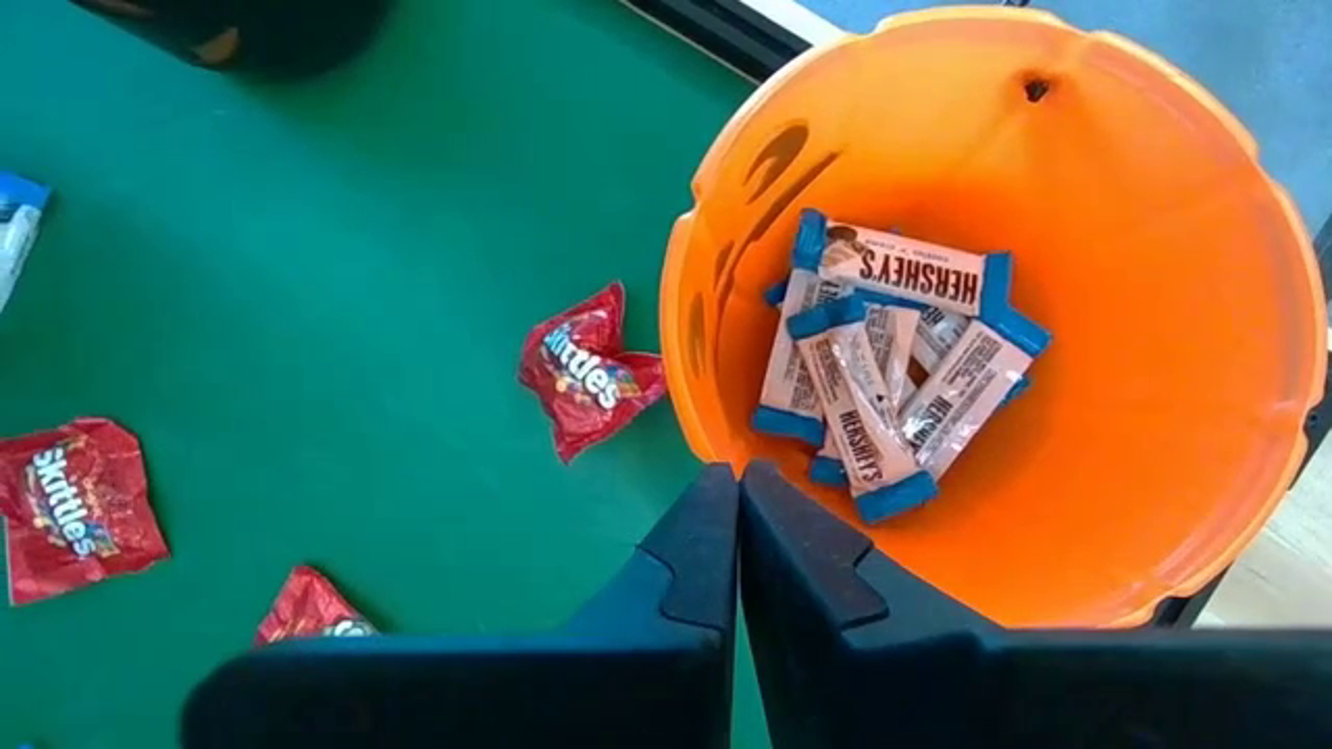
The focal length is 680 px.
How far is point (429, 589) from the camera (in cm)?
32.4
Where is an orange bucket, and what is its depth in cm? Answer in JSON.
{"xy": [983, 127], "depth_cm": 23.4}
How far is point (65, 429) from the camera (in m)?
0.33
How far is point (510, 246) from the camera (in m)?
0.33
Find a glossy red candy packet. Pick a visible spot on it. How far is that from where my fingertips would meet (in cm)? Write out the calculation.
Where the fingertips would meet: pixel (741, 489), depth: about 10.9 cm
Glossy red candy packet: pixel (80, 523), depth: about 32.4 cm
Forward = object depth - fingertip depth = 32.4 - 10.9 = 21.5 cm
Right of the fingertips: about -29.9 cm
Down from the fingertips: about 5.4 cm
Total distance = sqrt(forward^2 + right^2 + down^2) = sqrt(21.5^2 + (-29.9)^2 + 5.4^2) = 37.2 cm
